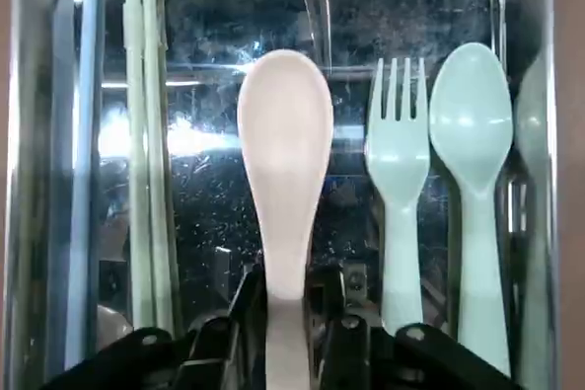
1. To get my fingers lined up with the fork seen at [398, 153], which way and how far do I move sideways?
Close to 41 mm to the right.
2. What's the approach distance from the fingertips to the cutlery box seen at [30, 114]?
About 6 mm, forward only.
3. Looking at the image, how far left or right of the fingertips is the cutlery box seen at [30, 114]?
For the cutlery box seen at [30, 114]: 108 mm to the left.
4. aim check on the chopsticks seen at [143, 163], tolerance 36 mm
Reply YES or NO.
NO
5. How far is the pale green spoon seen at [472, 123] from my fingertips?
Approximately 96 mm.
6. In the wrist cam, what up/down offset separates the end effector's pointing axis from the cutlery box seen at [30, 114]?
Moving 71 mm up aligns it.
